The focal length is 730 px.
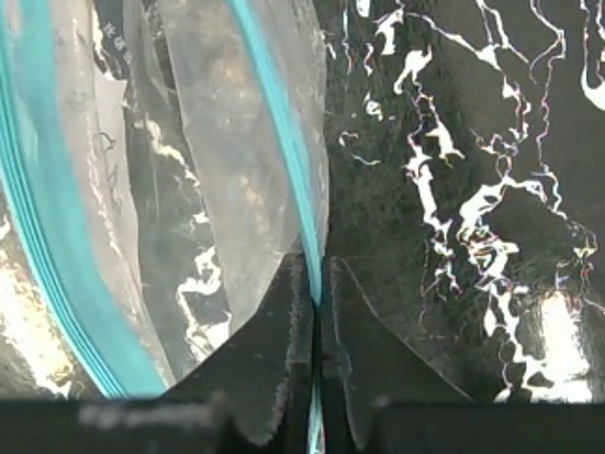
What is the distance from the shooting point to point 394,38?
30.5 centimetres

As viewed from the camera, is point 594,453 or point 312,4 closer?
point 594,453

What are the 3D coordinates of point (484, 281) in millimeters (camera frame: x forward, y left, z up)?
(367, -91, -27)

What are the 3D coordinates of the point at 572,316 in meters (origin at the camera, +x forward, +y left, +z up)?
(0.389, -0.144, -0.047)

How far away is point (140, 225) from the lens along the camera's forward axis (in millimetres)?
317

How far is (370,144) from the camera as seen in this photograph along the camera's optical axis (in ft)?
1.058

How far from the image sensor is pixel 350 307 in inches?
4.52

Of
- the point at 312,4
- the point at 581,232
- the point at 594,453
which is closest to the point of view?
the point at 594,453

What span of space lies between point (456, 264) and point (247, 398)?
289 millimetres

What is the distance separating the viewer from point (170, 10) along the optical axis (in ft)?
0.982

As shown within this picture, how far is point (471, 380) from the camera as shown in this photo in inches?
15.40

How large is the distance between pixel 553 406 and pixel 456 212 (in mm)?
319

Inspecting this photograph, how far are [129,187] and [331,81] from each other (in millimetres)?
96

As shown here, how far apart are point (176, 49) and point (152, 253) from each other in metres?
0.088

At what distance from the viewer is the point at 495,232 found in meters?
0.357

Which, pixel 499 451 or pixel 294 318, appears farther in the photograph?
pixel 294 318

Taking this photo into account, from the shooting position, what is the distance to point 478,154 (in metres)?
0.337

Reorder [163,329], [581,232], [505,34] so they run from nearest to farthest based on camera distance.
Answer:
1. [505,34]
2. [163,329]
3. [581,232]

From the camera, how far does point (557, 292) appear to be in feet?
1.248

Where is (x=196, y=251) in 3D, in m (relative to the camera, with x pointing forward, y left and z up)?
(0.325, 0.046, -0.010)

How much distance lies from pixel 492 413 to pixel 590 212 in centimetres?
35.8

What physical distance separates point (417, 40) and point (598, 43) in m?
0.089

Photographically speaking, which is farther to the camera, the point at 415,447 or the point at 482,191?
the point at 482,191
